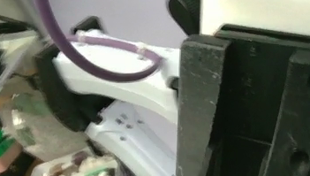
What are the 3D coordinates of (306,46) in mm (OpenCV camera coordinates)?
(63, -17, 159)

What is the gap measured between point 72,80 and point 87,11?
1.029 feet

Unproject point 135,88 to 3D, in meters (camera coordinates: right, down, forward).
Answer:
(-0.018, 0.001, 0.377)

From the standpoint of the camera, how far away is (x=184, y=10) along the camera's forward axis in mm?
271

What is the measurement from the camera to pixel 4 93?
894 mm

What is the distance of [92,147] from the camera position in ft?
3.310

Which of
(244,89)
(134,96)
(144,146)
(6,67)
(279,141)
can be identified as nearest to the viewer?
(279,141)

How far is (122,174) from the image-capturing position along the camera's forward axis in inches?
35.01

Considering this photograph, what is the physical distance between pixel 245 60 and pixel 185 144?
0.046 meters

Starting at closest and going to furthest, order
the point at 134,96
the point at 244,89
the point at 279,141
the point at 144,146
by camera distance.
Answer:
the point at 279,141 → the point at 244,89 → the point at 134,96 → the point at 144,146

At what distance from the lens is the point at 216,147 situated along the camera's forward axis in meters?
0.181

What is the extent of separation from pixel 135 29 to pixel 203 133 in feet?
1.904

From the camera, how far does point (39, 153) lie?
102.9cm

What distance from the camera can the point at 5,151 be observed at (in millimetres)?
2360

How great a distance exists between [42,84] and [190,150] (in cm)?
33.9

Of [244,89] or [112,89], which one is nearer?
[244,89]

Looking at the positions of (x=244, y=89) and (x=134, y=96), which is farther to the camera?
(x=134, y=96)

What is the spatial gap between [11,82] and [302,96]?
80.7cm

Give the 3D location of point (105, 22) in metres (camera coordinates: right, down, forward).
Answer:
(-0.090, -0.118, 0.736)

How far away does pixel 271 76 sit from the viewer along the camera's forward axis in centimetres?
17.0

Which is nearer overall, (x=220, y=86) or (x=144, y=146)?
(x=220, y=86)

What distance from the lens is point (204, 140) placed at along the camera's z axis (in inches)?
6.60
